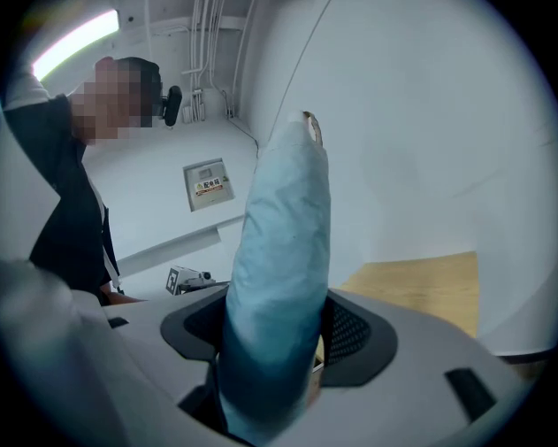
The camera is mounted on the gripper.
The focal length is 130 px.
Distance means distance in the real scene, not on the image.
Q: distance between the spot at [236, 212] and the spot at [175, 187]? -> The distance of the spot at [236, 212] from the spot at [175, 187] is about 72.5 cm.
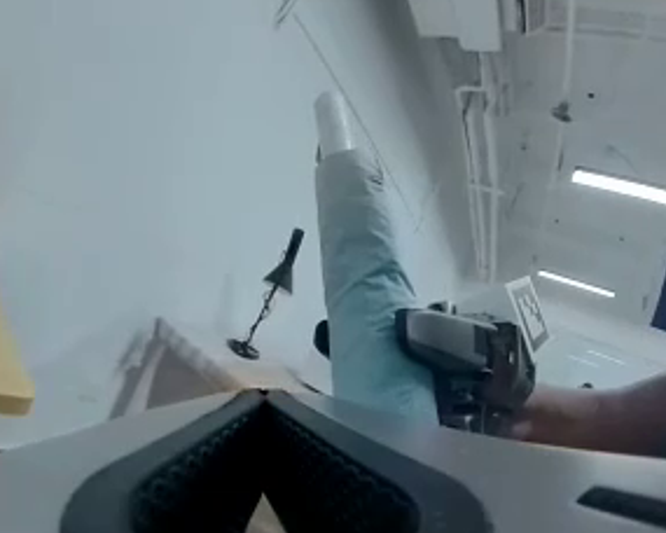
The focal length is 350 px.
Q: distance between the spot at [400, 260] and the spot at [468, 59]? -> The distance of the spot at [400, 260] from the spot at [468, 59] is about 298.2 cm.
